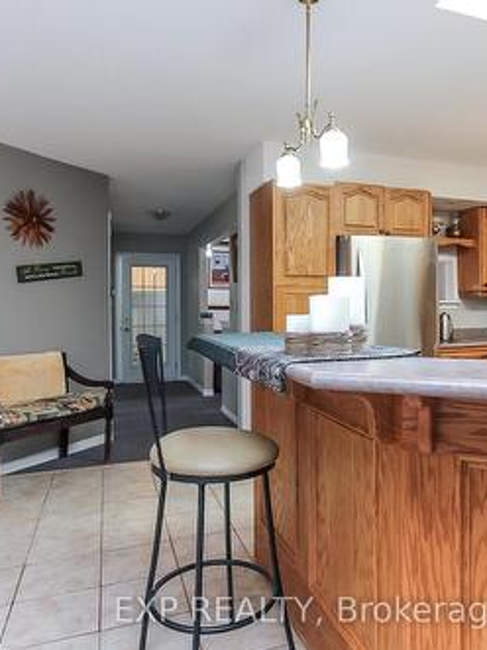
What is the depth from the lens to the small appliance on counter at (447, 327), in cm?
485.5
